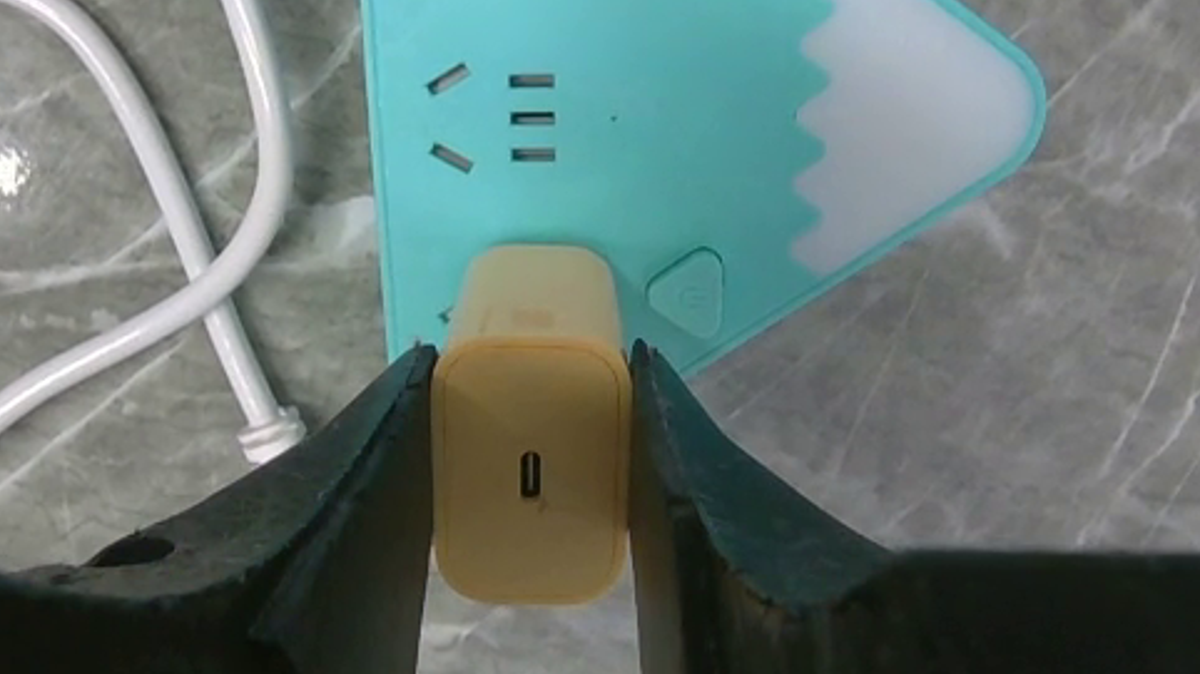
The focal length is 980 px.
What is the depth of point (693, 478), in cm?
9.5
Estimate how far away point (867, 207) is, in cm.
17.4
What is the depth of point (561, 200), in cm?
17.1
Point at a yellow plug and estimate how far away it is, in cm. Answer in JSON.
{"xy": [534, 379], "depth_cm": 13.1}
